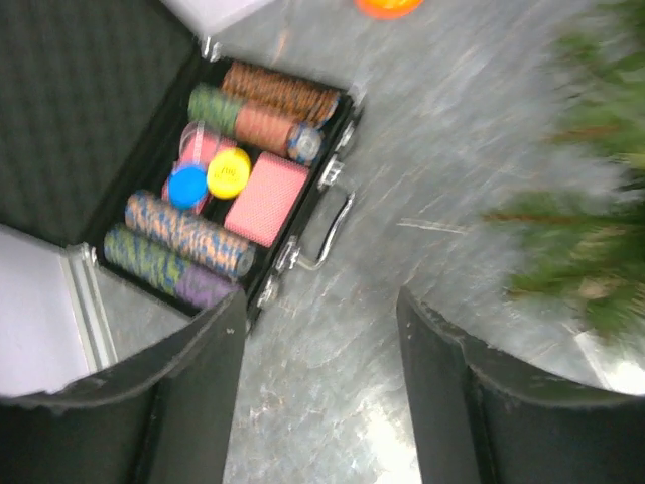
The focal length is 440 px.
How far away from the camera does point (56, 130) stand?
1.487 feet

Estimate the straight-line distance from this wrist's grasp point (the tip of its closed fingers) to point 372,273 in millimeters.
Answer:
305

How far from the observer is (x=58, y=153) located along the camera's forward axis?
1.508ft

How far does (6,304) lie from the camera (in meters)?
0.475

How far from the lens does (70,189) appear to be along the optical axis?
47.5 centimetres

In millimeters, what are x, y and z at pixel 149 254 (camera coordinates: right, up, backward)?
(-184, -13, -466)

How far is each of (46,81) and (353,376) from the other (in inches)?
16.62

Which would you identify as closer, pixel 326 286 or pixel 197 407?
pixel 197 407

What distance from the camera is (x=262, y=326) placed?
0.460m

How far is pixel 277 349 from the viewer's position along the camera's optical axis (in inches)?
17.67

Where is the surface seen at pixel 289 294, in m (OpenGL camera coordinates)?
(-0.035, -0.056, -0.463)

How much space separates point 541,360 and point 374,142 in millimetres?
279

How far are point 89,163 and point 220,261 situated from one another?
19.3cm

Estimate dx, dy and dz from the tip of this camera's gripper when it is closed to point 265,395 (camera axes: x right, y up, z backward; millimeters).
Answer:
(-57, -135, -288)

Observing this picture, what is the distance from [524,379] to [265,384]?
396mm

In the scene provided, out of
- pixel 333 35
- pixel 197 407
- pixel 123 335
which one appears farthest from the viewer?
pixel 333 35

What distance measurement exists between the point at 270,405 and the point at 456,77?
1.344 feet

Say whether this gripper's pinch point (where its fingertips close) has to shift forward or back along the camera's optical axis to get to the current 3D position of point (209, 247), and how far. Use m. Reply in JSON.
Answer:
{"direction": "forward", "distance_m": 0.299}

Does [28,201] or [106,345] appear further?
[106,345]

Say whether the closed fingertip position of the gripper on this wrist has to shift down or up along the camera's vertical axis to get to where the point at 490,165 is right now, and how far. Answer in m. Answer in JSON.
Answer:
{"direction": "up", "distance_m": 0.099}

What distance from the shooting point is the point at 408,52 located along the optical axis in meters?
0.518

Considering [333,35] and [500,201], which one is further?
[333,35]

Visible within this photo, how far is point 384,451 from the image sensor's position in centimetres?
39.8

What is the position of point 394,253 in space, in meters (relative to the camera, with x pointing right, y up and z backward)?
(0.074, -0.012, -0.450)

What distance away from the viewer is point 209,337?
0.330ft

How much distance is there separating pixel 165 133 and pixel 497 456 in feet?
1.741

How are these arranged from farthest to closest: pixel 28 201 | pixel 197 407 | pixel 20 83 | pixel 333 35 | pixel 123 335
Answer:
pixel 333 35, pixel 123 335, pixel 28 201, pixel 20 83, pixel 197 407
